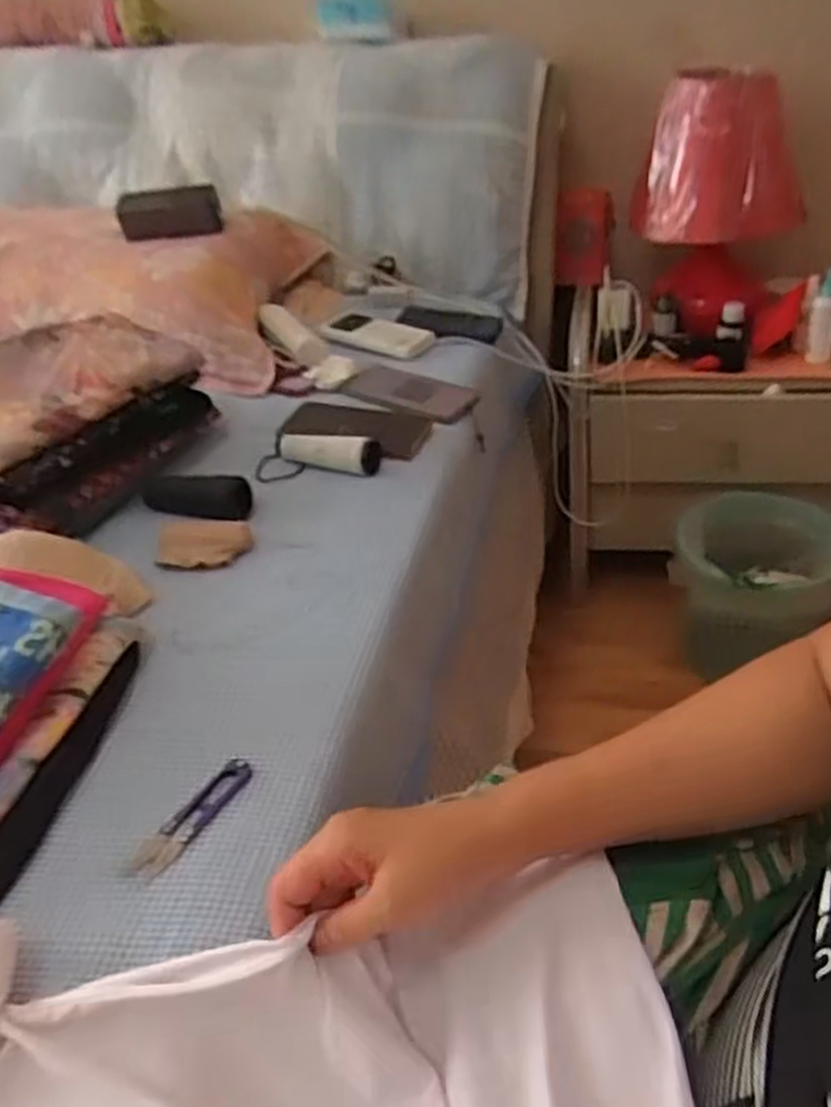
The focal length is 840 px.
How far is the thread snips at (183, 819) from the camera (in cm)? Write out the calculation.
Edges: (135, 876), (249, 762)
Actual size ≈ 10.6 cm
Size in pixels = √((249 − 135)² + (876 − 762)²) = 161 px
Depth = focal length × actual size / size in pixels = 840 × 10.6 / 161 = 55.3 cm
